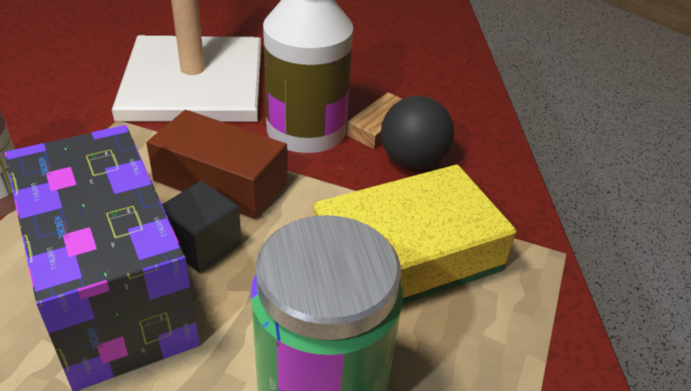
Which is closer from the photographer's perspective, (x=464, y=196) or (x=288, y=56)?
(x=464, y=196)

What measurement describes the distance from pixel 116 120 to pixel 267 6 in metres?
0.249

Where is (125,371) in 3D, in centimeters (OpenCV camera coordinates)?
(-12.3, 9.8, 36.4)

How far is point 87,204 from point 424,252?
195 mm

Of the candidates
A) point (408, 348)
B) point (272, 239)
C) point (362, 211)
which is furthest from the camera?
point (362, 211)

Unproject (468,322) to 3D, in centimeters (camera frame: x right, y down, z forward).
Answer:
(7.6, 7.9, 40.6)

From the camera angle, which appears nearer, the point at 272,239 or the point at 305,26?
the point at 272,239

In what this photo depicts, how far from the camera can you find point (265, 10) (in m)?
0.704

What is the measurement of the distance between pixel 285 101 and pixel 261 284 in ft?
0.767

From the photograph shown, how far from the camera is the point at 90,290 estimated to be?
12.39 inches

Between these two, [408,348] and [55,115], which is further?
[55,115]

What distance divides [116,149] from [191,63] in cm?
19.4

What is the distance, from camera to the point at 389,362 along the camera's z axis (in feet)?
1.064

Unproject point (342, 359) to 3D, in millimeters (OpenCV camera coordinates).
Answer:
(-1, 73, 290)

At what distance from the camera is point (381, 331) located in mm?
295

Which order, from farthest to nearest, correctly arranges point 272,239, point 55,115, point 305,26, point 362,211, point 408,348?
point 55,115, point 305,26, point 362,211, point 408,348, point 272,239

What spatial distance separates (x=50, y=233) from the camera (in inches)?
13.28

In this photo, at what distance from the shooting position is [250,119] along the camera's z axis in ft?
1.794

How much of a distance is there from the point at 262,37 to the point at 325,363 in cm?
44.5

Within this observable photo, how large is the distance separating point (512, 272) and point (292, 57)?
0.707 feet

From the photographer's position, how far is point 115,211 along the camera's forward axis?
1.154ft

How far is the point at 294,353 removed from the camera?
0.290 metres

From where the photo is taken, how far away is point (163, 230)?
13.50 inches
